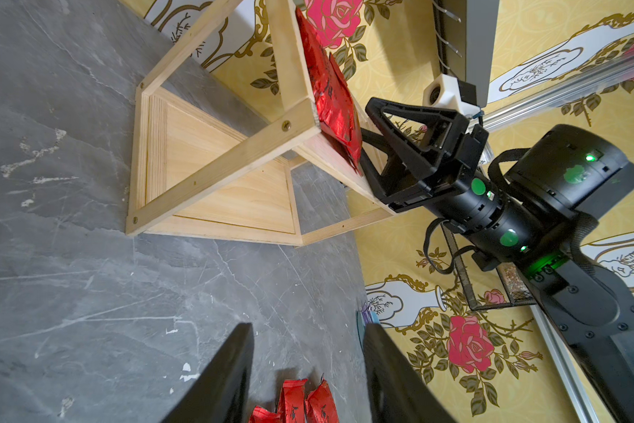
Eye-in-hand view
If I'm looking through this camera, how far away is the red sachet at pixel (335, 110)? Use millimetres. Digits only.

175

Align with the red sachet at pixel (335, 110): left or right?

right

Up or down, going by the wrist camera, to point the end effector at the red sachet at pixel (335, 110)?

up

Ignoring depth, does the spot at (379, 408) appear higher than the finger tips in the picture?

no

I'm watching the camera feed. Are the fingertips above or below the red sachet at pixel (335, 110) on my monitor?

below

